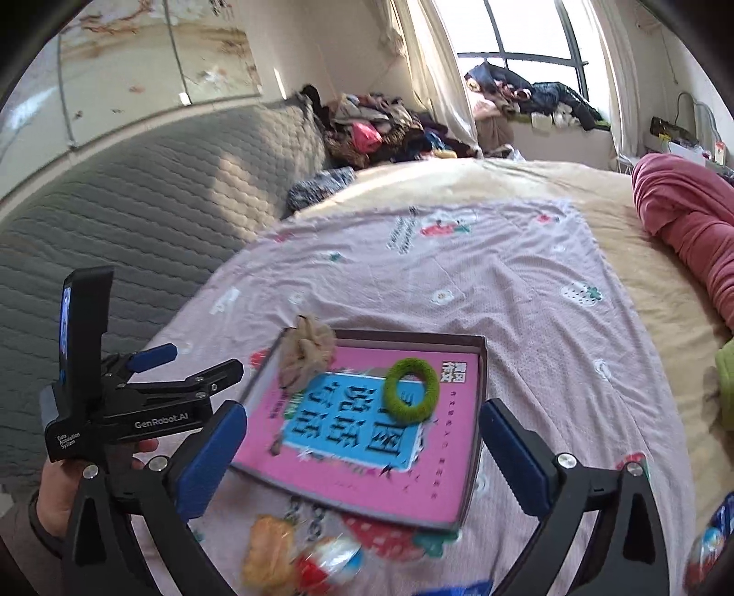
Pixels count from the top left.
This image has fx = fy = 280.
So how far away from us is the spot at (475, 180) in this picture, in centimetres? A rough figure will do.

About 90 centimetres.

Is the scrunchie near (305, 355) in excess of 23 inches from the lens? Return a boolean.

False

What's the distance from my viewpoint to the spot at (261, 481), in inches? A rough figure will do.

Approximately 11 inches.

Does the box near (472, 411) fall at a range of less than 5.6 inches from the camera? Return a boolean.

False

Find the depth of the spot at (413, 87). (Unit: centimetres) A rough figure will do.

The camera is 168 centimetres from the spot at (413, 87).

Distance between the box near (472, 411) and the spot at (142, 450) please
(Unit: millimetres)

About 319 millimetres apart.

